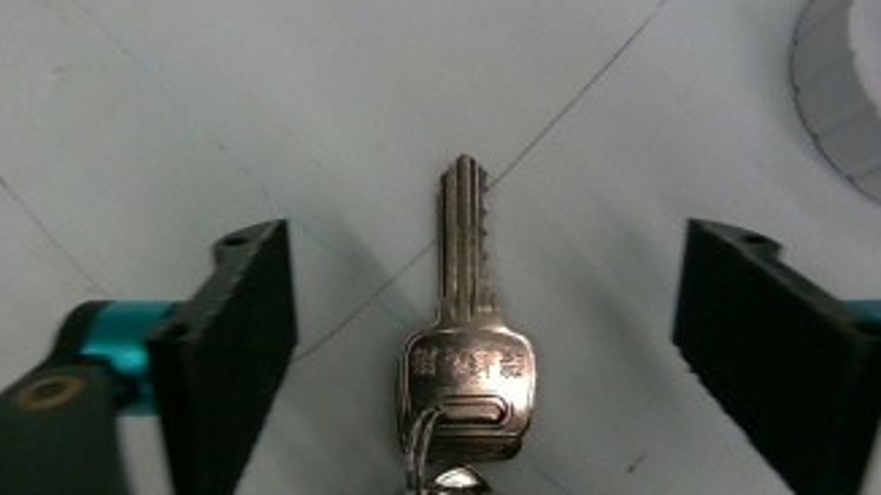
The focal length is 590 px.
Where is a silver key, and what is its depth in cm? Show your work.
Location: (466, 371)
Edge pixels: (466, 155), (466, 461)
Apparent size = 461 - 155 = 306 px
True size ~ 5.6 cm
Depth = focal length * true size / apparent size = 590 * 5.6 / 306 = 10.8 cm
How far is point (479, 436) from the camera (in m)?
0.104
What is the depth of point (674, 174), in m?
0.116
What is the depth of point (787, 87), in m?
0.118
